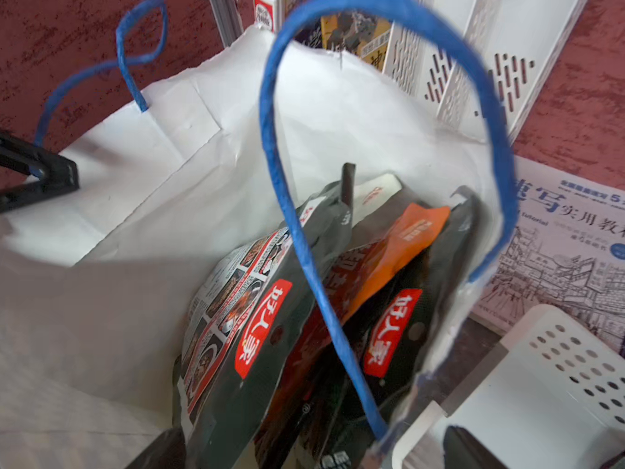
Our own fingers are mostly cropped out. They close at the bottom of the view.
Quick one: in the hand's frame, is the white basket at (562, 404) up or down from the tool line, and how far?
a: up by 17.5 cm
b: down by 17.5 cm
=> b
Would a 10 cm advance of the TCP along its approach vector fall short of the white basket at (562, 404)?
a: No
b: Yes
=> b
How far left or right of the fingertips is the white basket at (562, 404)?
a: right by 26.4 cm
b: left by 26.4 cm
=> a
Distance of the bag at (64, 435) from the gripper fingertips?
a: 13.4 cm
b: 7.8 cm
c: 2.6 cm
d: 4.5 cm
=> a
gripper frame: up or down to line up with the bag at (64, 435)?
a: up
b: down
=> b
